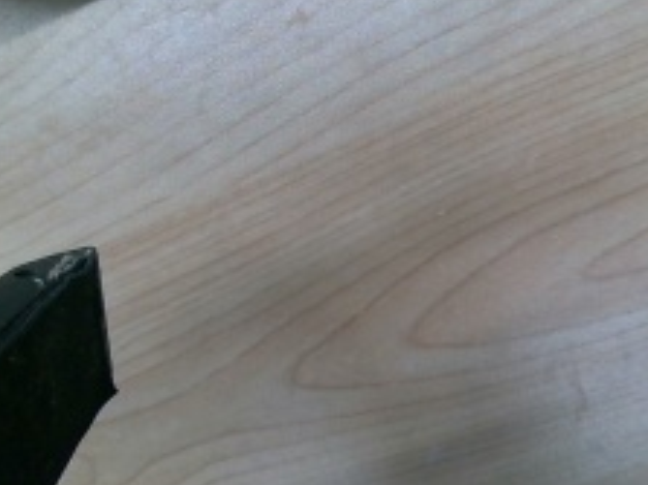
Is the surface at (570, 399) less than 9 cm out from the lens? No.
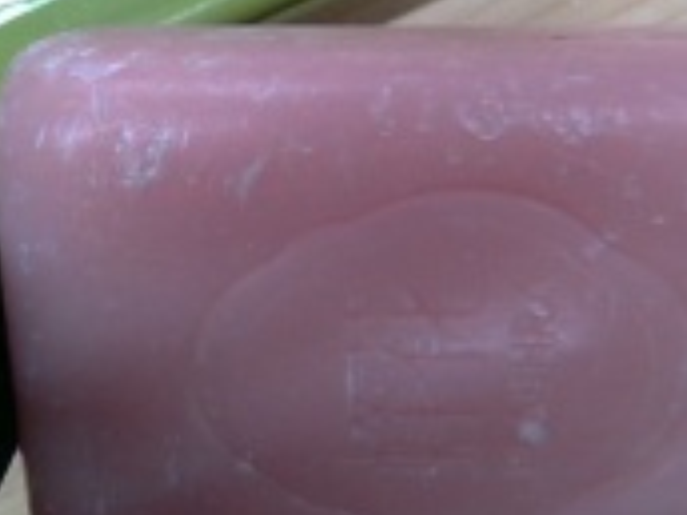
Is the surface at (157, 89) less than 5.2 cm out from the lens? No.
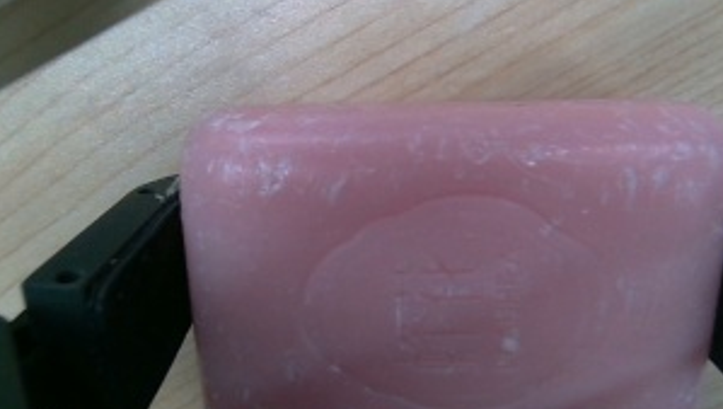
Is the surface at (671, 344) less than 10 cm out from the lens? Yes.
